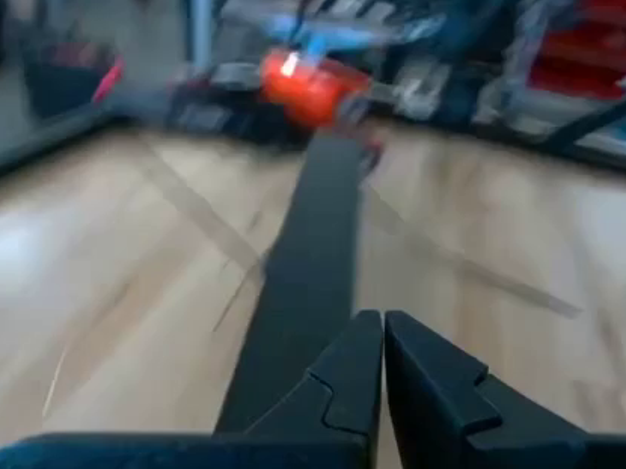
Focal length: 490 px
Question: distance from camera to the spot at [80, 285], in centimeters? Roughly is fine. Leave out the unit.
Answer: 31

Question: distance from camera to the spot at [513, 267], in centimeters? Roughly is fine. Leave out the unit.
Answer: 39

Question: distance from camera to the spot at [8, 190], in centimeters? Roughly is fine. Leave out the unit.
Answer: 39

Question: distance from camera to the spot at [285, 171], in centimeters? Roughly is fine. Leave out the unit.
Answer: 49

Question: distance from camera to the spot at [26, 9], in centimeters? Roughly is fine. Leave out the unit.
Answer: 358

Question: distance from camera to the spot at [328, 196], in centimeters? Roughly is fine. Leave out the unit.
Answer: 35

